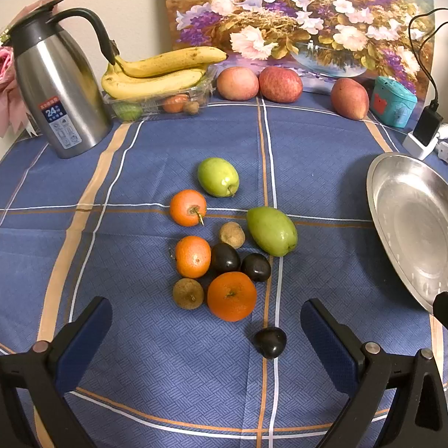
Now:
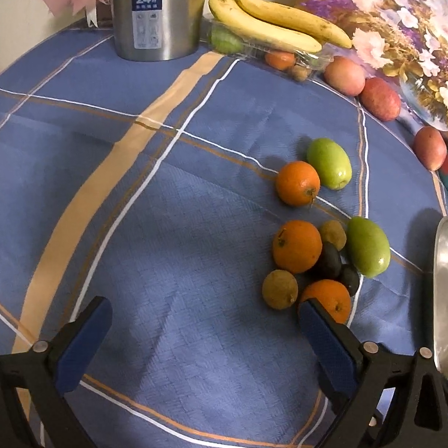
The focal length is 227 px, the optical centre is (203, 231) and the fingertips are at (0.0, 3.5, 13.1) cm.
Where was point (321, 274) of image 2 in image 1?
[220, 271]
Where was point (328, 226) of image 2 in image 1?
[222, 230]
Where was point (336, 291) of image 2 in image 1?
[227, 280]
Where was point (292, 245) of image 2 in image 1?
[181, 258]
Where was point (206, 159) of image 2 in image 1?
[124, 218]
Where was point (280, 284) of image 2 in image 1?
[178, 289]
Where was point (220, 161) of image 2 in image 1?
[133, 216]
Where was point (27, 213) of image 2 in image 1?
[27, 293]
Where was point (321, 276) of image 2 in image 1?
[220, 272]
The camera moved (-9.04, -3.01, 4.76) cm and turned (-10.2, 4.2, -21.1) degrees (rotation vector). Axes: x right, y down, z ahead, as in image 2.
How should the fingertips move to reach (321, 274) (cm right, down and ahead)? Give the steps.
Match in image 1: (220, 271)
Lens distortion: too large to triangulate
Estimated depth ≈ 14.4 cm
Right of the camera ≈ 8.3 cm
Down from the camera ≈ 3.1 cm
From the fingertips = (right, down, depth) - fingertips = (8.3, 3.1, 14.4) - (0.0, 3.5, 13.1) = (8.3, -0.4, 1.3) cm
Would closing now pinch that exact spot? no
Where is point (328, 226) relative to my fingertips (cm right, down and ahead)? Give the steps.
Match in image 1: (222, 230)
Lens distortion: too large to triangulate
Estimated depth ≈ 15.9 cm
Right of the camera ≈ 9.8 cm
Down from the camera ≈ -0.4 cm
From the fingertips = (right, down, depth) - fingertips = (9.8, -0.4, 15.9) - (0.0, 3.5, 13.1) = (9.8, -3.9, 2.8) cm
Would closing now pinch that exact spot? no
